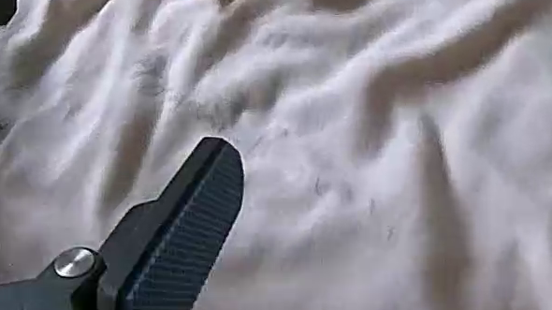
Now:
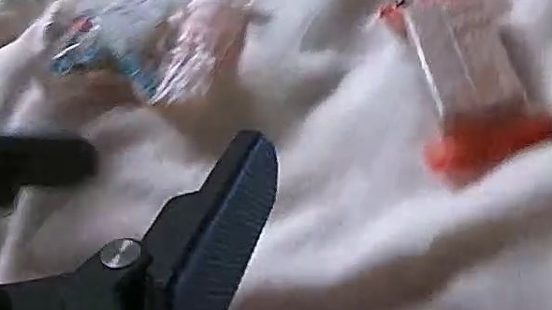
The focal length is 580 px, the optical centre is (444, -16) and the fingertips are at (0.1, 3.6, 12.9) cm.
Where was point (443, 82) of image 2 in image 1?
out of view
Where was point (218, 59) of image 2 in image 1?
out of view
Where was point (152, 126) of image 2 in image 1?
out of view
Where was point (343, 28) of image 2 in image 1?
out of view
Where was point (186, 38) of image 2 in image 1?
out of view
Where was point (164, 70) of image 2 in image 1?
out of view
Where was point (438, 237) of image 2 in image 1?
[495, 11]
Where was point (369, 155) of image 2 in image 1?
out of view
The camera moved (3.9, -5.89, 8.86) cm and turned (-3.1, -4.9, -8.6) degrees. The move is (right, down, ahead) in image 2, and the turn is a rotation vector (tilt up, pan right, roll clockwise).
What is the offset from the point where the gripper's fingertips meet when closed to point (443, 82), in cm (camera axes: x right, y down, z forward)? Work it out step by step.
Match in image 1: out of view, so can't triangulate
Depth by eye ≈ 15.4 cm
Right of the camera = (x - centre x) × depth / focal length = (443 - 444) × 15.4 / 580 = 0.0 cm
Down from the camera = (y - centre y) × depth / focal length = (82 - (-16)) × 15.4 / 580 = 2.6 cm
Offset = (right, down, depth) - fingertips = (0.0, 2.6, 15.4) - (0.1, 3.6, 12.9) = (-0.1, -1.0, 2.5) cm
Between the fingers? no
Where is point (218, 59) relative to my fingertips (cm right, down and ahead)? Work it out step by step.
Match in image 1: out of view, so can't triangulate
Depth by eye ≈ 15.8 cm
Right of the camera ≈ -6.6 cm
Down from the camera ≈ 2.2 cm
Offset = (right, down, depth) - fingertips = (-6.6, 2.2, 15.8) - (0.1, 3.6, 12.9) = (-6.7, -1.4, 2.9) cm
Between the fingers? no
